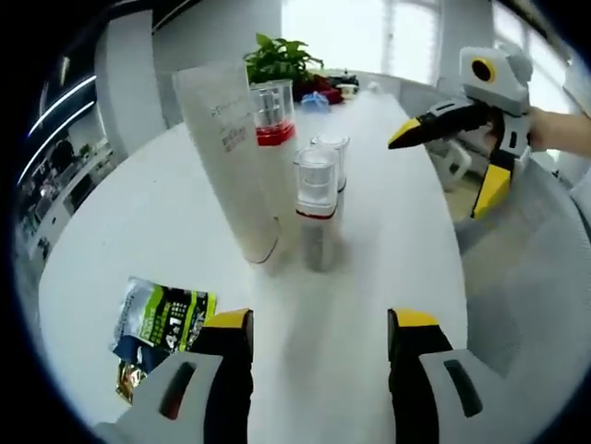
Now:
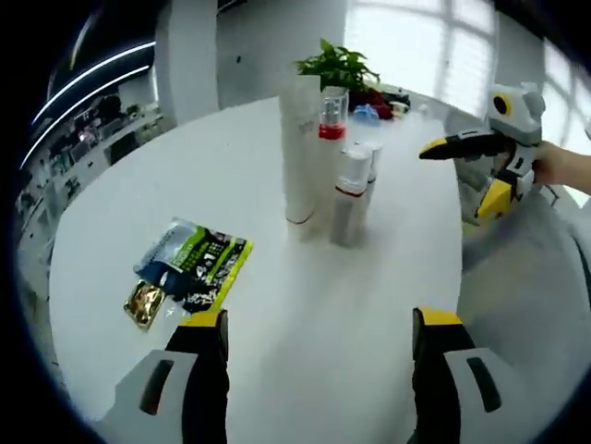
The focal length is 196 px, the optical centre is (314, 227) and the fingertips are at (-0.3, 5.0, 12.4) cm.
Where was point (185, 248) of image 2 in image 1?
[148, 315]
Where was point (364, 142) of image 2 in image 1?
[321, 139]
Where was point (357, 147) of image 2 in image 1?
[315, 149]
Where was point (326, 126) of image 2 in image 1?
[267, 128]
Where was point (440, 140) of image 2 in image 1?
[410, 122]
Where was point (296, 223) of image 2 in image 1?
[258, 262]
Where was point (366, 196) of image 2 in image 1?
[337, 212]
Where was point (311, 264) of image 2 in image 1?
[288, 303]
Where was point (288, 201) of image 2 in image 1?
[241, 240]
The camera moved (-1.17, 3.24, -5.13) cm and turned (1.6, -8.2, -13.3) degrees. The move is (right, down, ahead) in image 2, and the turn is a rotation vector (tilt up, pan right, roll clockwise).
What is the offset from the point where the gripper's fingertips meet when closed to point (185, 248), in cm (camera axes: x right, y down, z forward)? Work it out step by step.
Same point in image 1: (148, 315)
Lens distortion: too large to triangulate
Depth ≈ 22.2 cm
Right of the camera ≈ -17.5 cm
Down from the camera ≈ 2.8 cm
Offset = (right, down, depth) − fingertips = (-17.5, 2.8, 22.2) − (-0.3, 5.0, 12.4) = (-17.2, -2.2, 9.8) cm
Would closing now pinch that exact spot? no
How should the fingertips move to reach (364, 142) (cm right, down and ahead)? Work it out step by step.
Same point in image 1: (321, 139)
Lens distortion: too large to triangulate
Depth ≈ 19.1 cm
Right of the camera ≈ 5.3 cm
Down from the camera ≈ -9.1 cm
Offset = (right, down, depth) − fingertips = (5.3, -9.1, 19.1) − (-0.3, 5.0, 12.4) = (5.6, -14.1, 6.7) cm
Would closing now pinch that exact spot? no
